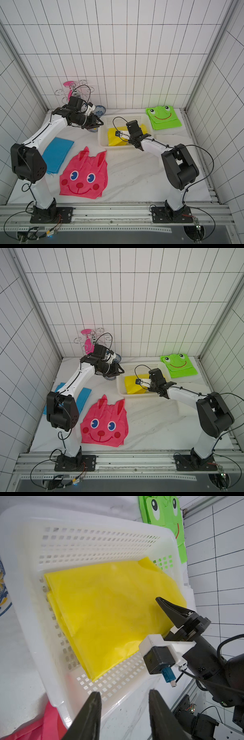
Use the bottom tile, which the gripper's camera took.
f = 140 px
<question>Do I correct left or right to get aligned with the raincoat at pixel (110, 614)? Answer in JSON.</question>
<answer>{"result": "left"}</answer>
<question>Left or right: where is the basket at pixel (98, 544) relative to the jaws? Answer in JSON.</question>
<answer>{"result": "left"}</answer>
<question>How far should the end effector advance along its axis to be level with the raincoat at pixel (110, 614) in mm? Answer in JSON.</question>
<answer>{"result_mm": 170}</answer>
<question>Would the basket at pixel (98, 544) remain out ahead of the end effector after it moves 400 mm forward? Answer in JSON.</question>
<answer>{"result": false}</answer>
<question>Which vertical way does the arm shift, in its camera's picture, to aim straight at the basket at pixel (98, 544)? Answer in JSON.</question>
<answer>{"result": "up"}</answer>
